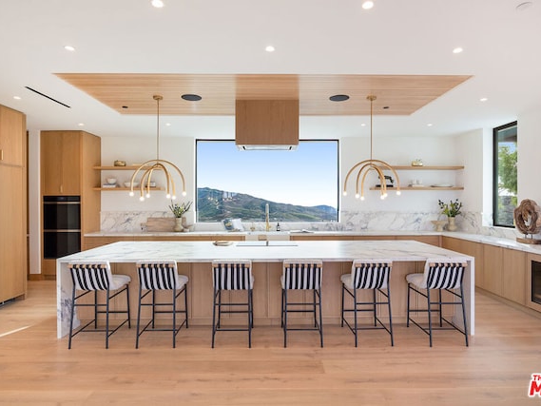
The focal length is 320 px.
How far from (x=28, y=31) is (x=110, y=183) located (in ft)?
13.7

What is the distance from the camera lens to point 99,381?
2.60 metres

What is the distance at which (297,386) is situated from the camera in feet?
8.29

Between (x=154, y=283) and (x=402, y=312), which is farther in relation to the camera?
(x=402, y=312)

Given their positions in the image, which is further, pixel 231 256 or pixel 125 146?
pixel 125 146

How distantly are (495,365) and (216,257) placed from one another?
272 cm

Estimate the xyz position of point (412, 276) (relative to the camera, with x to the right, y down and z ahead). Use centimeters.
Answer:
(153, 79, 347)

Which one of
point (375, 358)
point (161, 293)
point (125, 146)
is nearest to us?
point (375, 358)

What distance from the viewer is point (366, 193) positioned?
6593mm

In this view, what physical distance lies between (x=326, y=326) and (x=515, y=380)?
5.62 ft

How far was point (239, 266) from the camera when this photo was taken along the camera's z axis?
3125 mm

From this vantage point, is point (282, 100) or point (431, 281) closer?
point (431, 281)

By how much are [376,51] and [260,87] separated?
49.8 inches

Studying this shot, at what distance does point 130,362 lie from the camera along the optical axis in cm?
290

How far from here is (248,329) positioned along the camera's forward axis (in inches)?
129

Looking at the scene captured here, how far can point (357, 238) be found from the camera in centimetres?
593

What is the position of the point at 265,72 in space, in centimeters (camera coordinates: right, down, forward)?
(-5, -127, 312)

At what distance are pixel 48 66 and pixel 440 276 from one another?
4.27m

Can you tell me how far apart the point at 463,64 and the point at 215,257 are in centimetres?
298

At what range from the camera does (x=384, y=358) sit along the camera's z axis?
116 inches

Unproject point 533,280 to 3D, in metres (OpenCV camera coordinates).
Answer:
(3.30, 0.97, 4.03)

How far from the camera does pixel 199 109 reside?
4307 millimetres

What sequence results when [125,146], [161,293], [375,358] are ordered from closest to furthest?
1. [375,358]
2. [161,293]
3. [125,146]
